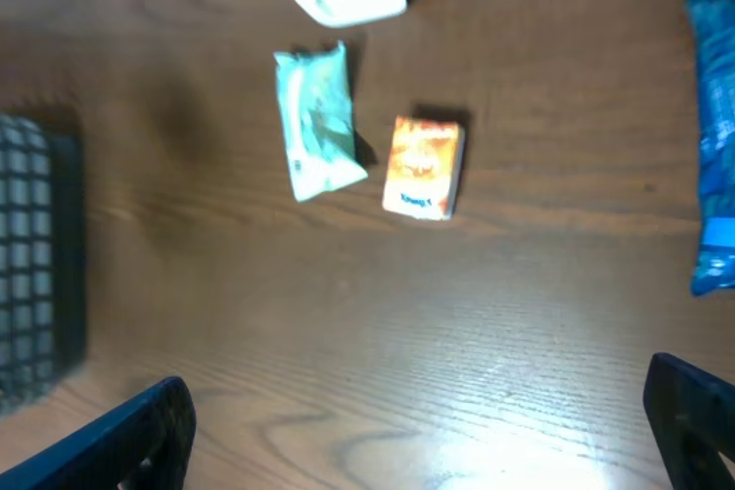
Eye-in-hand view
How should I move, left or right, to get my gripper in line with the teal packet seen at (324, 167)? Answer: left
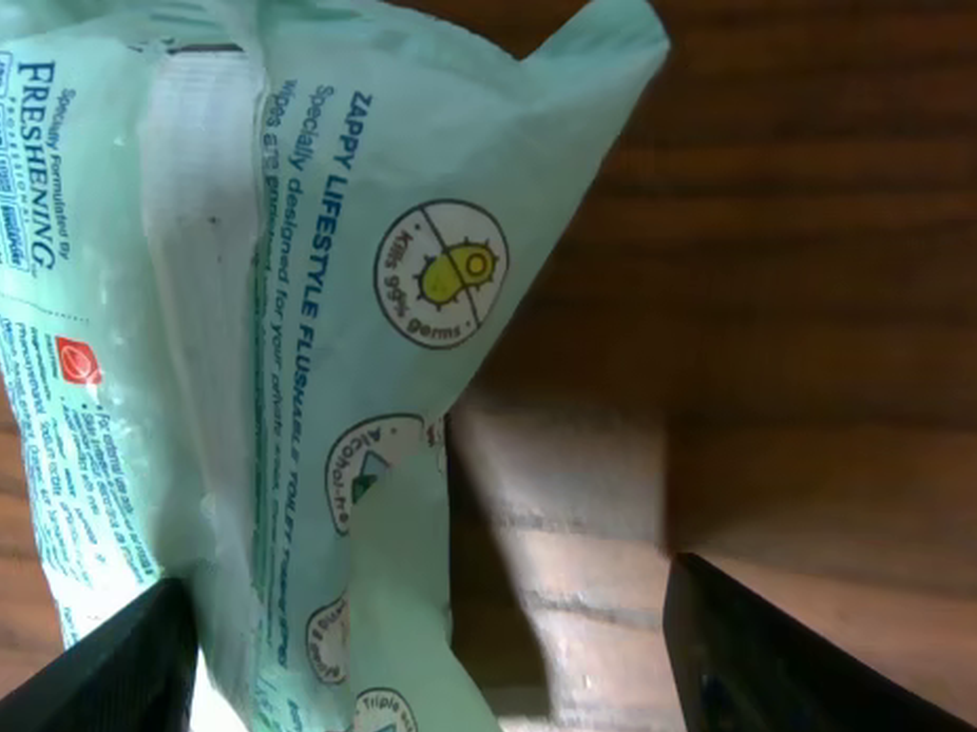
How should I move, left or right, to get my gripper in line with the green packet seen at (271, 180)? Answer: left
